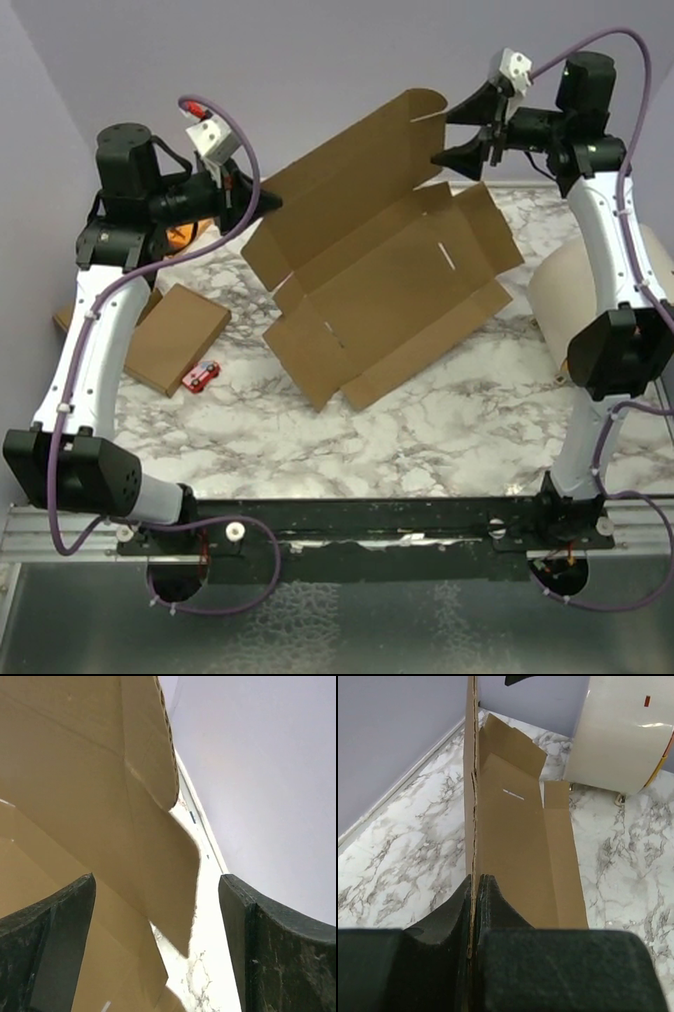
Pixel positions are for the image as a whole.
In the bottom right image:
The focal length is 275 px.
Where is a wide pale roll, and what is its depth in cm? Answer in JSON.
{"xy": [624, 735], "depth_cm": 50.9}
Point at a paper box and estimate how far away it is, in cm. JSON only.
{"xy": [518, 851], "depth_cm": 46.1}
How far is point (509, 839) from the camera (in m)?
0.461
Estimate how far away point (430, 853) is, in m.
0.589
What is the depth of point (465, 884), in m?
0.127
